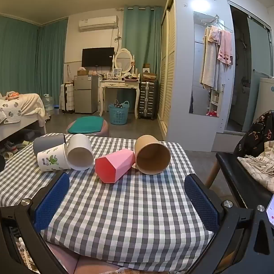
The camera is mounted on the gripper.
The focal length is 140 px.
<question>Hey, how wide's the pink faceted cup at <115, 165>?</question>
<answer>About 6.0cm</answer>
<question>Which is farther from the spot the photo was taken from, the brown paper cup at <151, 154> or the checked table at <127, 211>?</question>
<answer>The brown paper cup</answer>
